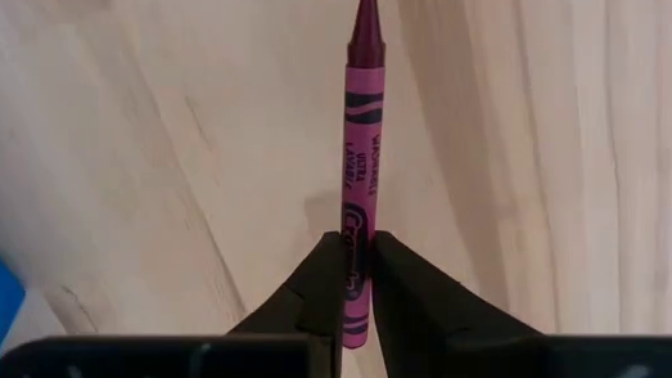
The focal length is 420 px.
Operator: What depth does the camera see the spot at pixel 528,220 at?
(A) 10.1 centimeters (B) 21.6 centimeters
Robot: (B) 21.6 centimeters
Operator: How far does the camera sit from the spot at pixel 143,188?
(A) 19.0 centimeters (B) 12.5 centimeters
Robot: (A) 19.0 centimeters
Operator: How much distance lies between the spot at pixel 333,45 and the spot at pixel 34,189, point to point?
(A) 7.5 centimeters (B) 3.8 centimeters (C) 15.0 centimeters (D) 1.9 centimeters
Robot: (C) 15.0 centimeters
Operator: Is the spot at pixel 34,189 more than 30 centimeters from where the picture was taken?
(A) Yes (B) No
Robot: (B) No
